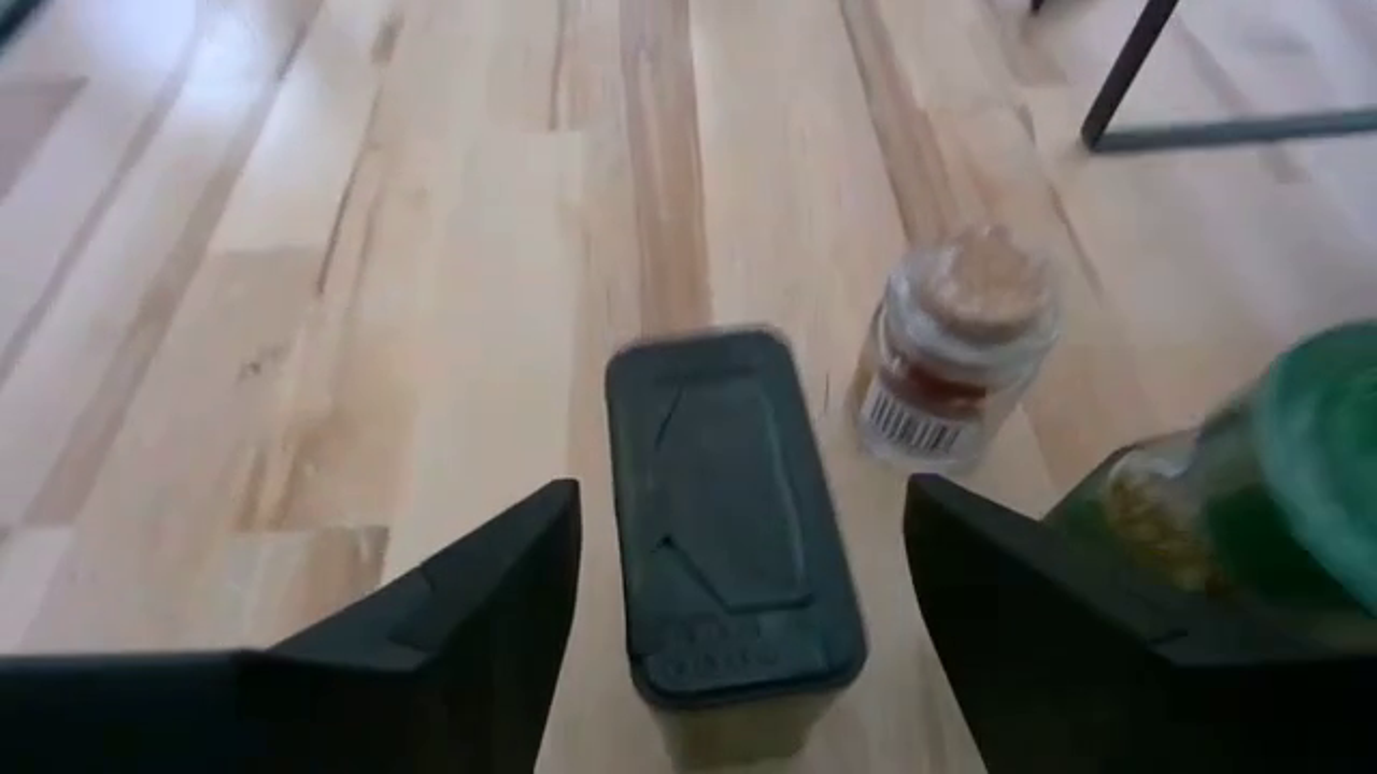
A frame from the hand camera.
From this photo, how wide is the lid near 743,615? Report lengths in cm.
3.0 cm
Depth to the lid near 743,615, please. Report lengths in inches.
3.6 in
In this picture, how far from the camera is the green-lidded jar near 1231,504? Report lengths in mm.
78 mm
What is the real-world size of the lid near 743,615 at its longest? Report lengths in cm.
5.5 cm
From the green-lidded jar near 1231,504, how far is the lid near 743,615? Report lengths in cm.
5.8 cm
